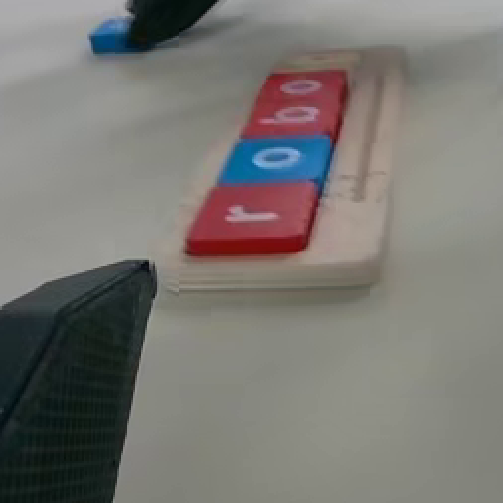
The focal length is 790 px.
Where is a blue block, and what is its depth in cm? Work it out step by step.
Location: (257, 160)
Edges: (230, 159), (329, 163)
Apparent size = √((329 - 230)² + (163 - 159)²) = 99 px
Real size ≈ 3.0 cm
Depth = focal length × real size / apparent size = 790 × 3.0 / 99 = 23.9 cm
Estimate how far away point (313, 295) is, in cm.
19.2
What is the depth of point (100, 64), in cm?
35.3
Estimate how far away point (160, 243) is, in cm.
20.5
